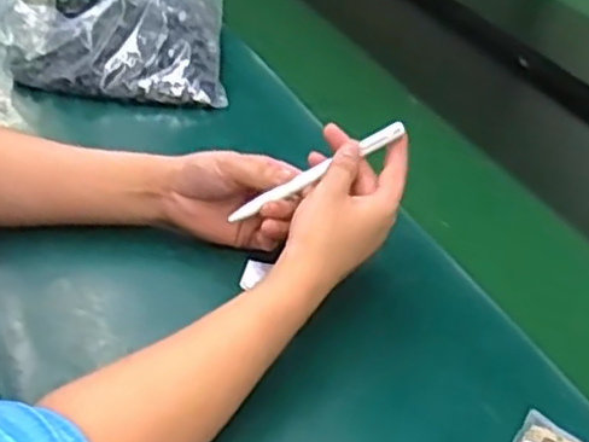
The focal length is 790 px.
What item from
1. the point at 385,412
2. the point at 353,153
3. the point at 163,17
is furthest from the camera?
the point at 163,17

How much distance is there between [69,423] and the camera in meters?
0.40

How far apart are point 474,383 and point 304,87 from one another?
452 mm

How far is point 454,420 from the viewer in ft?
1.63

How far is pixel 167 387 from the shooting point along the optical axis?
42.7cm

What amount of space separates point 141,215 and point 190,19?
317 millimetres

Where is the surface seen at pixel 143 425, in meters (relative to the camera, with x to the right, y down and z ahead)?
(-0.080, 0.109, 0.411)

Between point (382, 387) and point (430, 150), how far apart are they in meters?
0.31

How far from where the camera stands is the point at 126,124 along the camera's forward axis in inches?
32.43

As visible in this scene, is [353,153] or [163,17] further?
[163,17]

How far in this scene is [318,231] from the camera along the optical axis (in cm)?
51.3

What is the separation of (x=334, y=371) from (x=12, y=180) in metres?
0.31

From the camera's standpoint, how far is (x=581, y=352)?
1.858 ft

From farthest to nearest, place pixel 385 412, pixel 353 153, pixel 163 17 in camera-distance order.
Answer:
pixel 163 17 > pixel 353 153 > pixel 385 412

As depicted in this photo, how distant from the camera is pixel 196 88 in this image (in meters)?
0.83

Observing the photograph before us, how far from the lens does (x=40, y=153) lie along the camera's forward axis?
2.072 feet

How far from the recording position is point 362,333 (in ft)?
1.78

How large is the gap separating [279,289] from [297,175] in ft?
0.38

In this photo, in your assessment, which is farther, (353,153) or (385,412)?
(353,153)

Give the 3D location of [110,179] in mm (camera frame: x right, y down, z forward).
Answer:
(-142, -30, 616)

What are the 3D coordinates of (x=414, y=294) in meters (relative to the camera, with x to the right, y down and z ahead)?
(0.087, 0.054, 0.568)

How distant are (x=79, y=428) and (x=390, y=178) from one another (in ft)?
0.92
